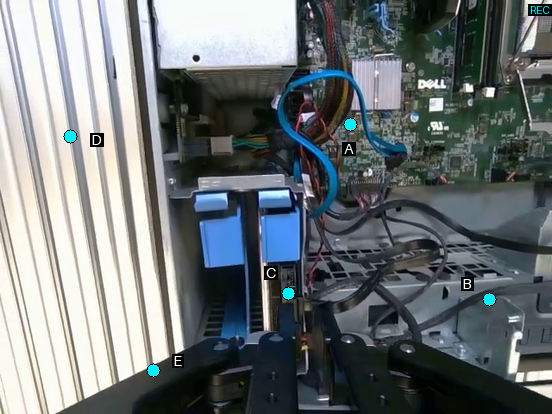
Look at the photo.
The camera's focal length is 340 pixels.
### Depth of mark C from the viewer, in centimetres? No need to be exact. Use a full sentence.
The z-distance from the camera to mark C is 19 centimetres.

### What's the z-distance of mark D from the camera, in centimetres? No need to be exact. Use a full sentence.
The camera sees mark D at a depth of 30 centimetres.

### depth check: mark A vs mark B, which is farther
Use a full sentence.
Comparing mark A with mark B, the object at greater depth is mark A.

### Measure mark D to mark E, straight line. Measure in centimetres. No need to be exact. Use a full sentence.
Measured point to point, mark D and mark E are 28 centimetres apart.

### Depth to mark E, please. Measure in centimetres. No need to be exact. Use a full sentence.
The distance from the camera to mark E is 9 centimetres.

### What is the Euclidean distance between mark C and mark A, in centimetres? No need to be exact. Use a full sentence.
Measured in 3D, the distance from mark C to mark A is 18 centimetres.

